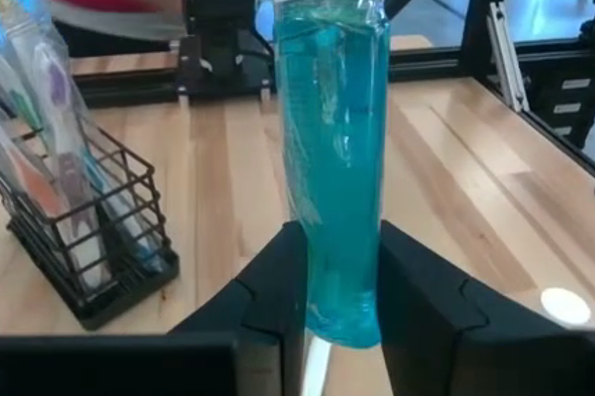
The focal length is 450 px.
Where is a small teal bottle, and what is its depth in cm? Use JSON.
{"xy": [331, 24], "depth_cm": 8.0}
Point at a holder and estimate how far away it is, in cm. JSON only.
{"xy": [139, 271], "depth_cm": 32.4}
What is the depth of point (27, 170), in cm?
25.5
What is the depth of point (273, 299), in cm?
6.7
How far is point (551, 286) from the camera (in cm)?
33.9
